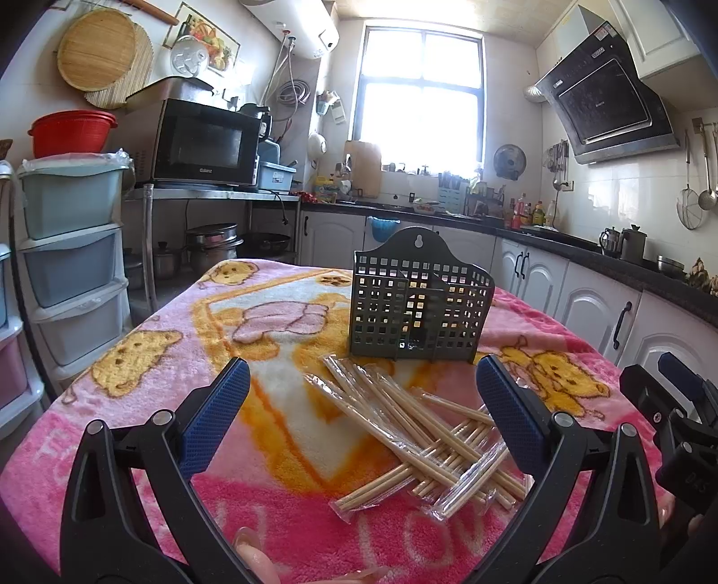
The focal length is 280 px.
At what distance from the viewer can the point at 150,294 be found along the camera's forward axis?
61.6cm

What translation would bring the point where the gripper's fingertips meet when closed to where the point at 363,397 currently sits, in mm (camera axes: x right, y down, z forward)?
(5, 73, 124)

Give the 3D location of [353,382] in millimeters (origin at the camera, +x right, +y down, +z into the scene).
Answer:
(-5, 100, 275)

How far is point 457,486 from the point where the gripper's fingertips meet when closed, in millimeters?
121

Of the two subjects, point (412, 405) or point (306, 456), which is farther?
point (412, 405)

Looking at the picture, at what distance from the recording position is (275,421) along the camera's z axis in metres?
0.211

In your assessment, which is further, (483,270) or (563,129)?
(563,129)

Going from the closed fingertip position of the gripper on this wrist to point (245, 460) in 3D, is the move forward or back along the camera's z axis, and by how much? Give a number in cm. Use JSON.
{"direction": "forward", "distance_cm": 3.3}

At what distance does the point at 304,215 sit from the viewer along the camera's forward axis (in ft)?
5.528

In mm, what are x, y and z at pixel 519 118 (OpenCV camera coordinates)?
(1356, -1411, 1721)

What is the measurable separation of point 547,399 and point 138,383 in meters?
0.459

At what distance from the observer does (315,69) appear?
63.62 inches

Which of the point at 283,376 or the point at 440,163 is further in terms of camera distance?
the point at 440,163

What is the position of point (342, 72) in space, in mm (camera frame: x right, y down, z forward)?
(-136, -1853, 1874)

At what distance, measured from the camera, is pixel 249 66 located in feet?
4.013

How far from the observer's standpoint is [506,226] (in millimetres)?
1784

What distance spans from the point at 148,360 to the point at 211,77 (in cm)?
147.3

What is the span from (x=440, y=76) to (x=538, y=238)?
188.9cm

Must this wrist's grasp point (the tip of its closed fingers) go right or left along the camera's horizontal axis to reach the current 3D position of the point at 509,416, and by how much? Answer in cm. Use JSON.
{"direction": "right", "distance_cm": 5.0}

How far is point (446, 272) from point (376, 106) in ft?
7.368

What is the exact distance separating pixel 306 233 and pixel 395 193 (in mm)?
832

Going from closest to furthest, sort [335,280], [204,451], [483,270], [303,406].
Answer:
[204,451], [303,406], [483,270], [335,280]

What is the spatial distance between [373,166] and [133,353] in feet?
6.909

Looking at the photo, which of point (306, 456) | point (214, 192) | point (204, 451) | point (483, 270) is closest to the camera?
point (204, 451)

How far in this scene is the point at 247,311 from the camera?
1.401 ft

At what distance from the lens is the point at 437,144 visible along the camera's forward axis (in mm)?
2012

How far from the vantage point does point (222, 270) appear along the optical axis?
616 mm
